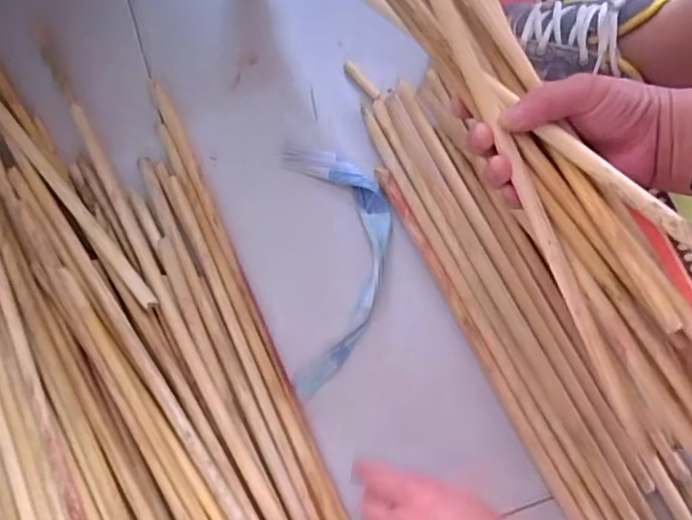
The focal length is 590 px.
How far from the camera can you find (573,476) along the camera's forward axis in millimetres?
470

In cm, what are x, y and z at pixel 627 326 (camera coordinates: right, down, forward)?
(17.0, 4.0, 35.9)

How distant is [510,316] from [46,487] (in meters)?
0.37

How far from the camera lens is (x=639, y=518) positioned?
45.4cm

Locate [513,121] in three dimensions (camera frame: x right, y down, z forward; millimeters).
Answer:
(98, -81, 348)

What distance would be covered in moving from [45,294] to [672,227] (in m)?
0.42

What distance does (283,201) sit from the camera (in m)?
0.61

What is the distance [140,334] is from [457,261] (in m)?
0.26

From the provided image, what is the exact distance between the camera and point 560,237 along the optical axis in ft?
1.19

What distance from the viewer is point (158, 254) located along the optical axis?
0.48 metres

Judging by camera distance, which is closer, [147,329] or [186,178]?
[147,329]

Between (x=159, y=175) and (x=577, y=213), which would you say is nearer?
(x=577, y=213)

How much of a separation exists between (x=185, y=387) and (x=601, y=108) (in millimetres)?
338

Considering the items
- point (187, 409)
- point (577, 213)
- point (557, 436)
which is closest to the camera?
point (577, 213)

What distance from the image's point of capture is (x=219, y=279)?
489mm

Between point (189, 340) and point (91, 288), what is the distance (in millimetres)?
84

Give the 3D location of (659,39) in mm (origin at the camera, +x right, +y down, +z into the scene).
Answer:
(231, -162, 439)

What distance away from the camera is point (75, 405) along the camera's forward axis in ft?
1.37

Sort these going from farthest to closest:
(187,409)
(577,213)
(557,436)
(557,436) > (187,409) > (577,213)

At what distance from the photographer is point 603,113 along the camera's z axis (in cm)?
35.2

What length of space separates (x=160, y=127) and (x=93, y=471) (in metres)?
0.29

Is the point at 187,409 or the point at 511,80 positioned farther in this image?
the point at 187,409

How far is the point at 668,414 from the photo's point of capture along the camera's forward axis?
0.36 metres
